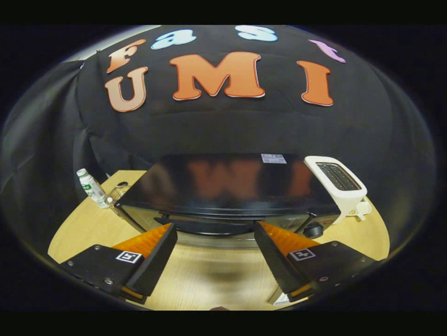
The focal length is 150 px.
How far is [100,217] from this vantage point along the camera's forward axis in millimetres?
400

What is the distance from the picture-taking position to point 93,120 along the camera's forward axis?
686mm

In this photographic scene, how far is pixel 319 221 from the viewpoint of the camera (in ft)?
0.593

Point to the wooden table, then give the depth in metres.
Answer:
[211,280], 0.237 metres

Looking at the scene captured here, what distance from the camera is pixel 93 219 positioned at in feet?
1.274

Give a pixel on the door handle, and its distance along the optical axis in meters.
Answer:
(211,227), 0.191 meters

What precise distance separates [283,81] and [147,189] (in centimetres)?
64.6

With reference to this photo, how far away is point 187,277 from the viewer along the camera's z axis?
9.52 inches

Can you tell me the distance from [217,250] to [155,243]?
0.266m

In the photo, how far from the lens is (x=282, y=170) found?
294 millimetres

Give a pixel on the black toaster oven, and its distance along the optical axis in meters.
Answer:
(221,186), 0.251 meters

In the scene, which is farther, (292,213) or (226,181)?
(226,181)

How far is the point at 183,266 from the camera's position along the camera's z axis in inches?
10.62

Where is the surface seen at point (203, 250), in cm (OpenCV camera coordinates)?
(-4.5, 22.5, 31.3)

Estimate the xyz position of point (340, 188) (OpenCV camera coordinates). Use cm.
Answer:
(28.3, 5.4, 28.6)

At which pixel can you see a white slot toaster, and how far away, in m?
(339, 184), 0.305 m

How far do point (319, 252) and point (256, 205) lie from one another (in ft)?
0.457

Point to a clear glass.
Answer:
(117, 191)

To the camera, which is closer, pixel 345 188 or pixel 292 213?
pixel 292 213

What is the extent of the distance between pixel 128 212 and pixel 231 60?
671 mm

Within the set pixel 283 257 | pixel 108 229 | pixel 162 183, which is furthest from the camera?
pixel 108 229

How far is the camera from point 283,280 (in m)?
0.066

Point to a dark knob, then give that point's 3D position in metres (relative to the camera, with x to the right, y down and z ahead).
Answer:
(312, 230), at (0.140, 0.107, 0.189)
